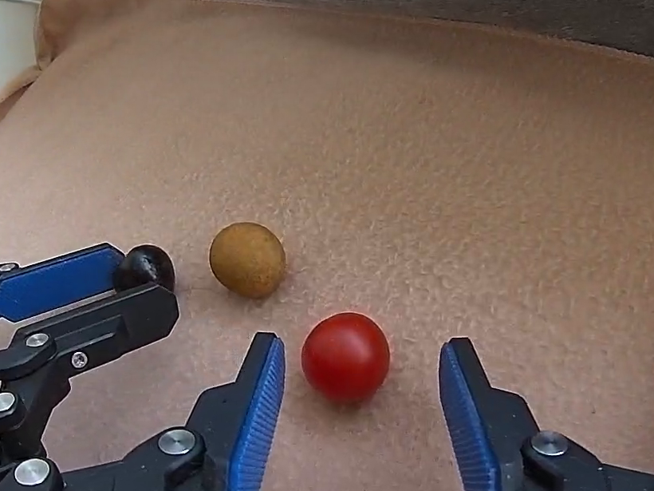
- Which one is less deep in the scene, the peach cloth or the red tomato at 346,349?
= red tomato
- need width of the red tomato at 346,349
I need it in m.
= 0.025
